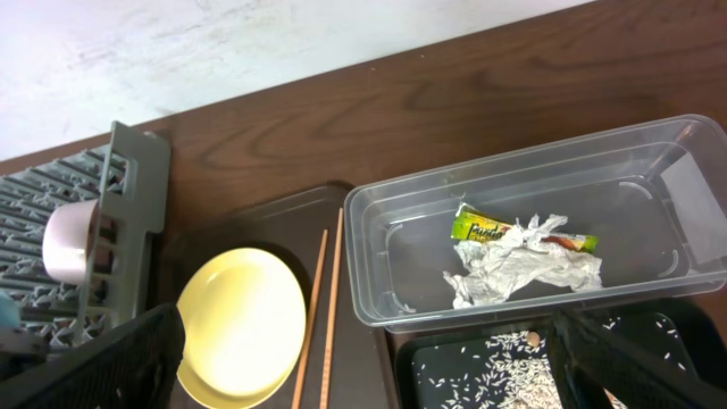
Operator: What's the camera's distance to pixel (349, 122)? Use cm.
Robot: 52.1 centimetres
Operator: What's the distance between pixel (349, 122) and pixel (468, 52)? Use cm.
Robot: 18.9 centimetres
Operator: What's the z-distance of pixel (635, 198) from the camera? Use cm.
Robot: 37.9 centimetres
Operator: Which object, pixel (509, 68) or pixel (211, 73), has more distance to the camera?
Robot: Pixel (211, 73)
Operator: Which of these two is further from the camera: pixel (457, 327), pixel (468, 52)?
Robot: Pixel (468, 52)
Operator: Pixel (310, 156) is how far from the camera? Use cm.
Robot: 51.9 centimetres
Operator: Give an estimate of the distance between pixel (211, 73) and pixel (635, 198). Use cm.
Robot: 57.1 centimetres
